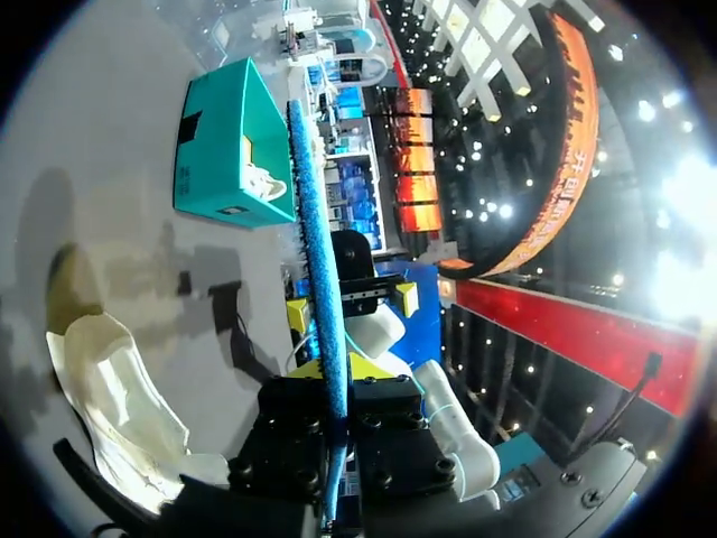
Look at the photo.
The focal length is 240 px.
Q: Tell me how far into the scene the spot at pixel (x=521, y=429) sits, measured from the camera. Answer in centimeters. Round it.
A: It's roughly 382 centimeters from the lens.
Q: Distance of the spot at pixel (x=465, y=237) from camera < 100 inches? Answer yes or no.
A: no
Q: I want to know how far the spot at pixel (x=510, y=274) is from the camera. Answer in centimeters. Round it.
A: Looks like 491 centimeters.
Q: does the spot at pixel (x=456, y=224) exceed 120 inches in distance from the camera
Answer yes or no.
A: yes
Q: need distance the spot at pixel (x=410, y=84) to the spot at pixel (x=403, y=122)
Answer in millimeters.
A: Approximately 1545 millimeters.
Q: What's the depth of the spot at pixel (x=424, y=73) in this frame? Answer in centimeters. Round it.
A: Looks like 565 centimeters.
